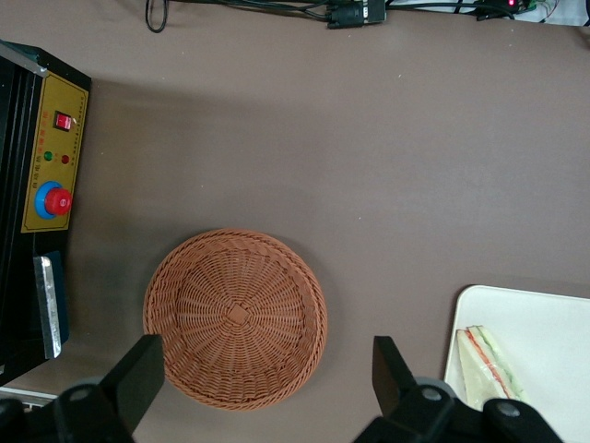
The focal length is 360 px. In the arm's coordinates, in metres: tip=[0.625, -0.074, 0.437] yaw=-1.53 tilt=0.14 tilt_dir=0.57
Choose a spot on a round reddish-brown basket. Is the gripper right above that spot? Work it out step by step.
Round reddish-brown basket: pixel (234, 305)
Where the gripper would land: (306, 245)
Error right in the picture ~ -0.120 m
Error up in the picture ~ -0.098 m
Picture right, in the arm's axes = (cos(yaw), sin(yaw)) = (cos(-1.53), sin(-1.53)) = (0.041, -0.999)
Picture up, in the arm's axes = (-sin(yaw), cos(yaw)) = (0.999, 0.041)
Move = error right * picture right + error up * picture up = -0.120 * (0.041, -0.999) + (-0.098) * (0.999, 0.041) = (-0.103, 0.116) m
Target = tip + move = (0.625, -0.074) + (-0.103, 0.116) = (0.522, 0.042) m
Distance to move = sqrt((-0.103)**2 + 0.116**2) = 0.155 m
Lined up (within 0.02 m)? 0.155 >= 0.02, so no
